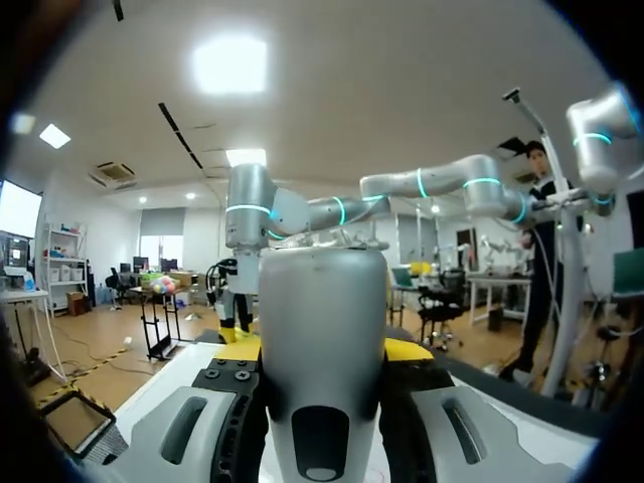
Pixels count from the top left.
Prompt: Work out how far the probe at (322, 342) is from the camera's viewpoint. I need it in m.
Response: 0.066 metres.

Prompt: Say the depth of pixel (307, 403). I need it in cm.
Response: 6.4 centimetres.

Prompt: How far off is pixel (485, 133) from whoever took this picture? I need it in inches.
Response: 77.4 inches.

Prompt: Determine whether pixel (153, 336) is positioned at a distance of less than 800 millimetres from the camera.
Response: No.

